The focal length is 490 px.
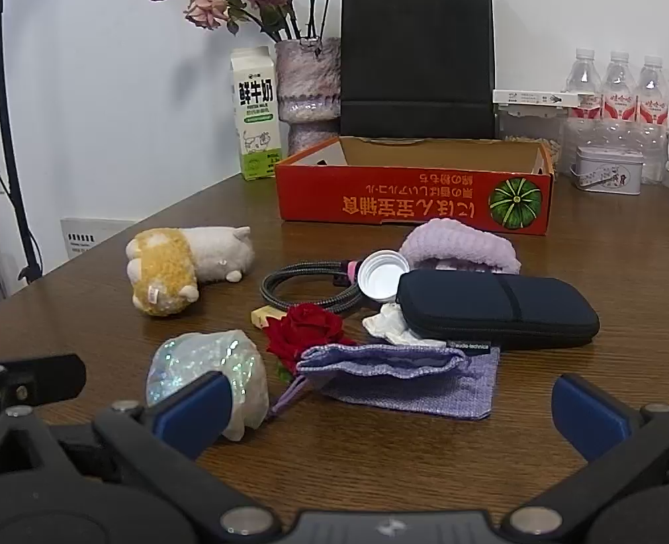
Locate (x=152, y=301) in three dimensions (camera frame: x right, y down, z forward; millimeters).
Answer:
(-148, 24, 379)

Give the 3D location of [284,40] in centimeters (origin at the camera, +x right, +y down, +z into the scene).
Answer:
(-9.6, -39.9, 78.7)

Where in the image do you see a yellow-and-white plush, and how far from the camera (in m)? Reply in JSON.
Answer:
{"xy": [181, 263], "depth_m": 0.397}

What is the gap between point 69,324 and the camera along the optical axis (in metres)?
0.404

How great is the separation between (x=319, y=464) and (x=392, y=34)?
0.694m

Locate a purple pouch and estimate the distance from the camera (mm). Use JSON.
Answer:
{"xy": [406, 376], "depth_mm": 253}

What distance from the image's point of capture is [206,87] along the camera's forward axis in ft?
3.325

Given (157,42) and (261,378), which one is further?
(157,42)

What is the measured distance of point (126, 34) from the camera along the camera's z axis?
1.035 metres

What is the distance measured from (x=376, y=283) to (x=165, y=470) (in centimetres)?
32.5

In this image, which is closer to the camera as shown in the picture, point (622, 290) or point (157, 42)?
point (622, 290)

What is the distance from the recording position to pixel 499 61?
0.776 m

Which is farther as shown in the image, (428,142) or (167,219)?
(428,142)

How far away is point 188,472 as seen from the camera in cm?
6.9

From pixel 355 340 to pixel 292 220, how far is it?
29.4 centimetres

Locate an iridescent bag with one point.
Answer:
(211,362)

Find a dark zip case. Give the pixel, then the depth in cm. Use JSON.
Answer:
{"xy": [495, 313], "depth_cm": 30.5}

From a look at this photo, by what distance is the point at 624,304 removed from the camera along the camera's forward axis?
0.359 metres

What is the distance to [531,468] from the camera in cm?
22.3

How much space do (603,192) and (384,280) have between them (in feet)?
1.585

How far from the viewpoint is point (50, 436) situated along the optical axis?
0.073m

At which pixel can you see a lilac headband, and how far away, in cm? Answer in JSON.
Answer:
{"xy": [459, 247], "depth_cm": 38.3}

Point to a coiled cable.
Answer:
(307, 290)
